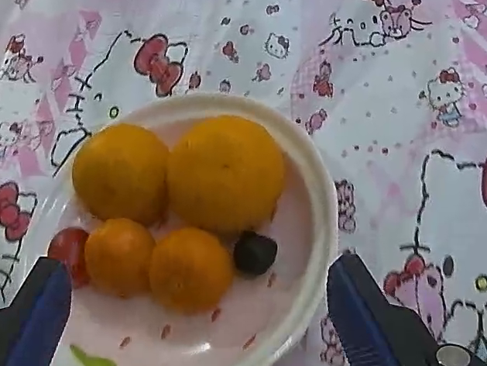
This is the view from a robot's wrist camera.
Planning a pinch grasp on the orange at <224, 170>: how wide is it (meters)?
Approximately 0.062 m

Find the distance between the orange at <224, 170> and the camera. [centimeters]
Approximately 23.8 cm

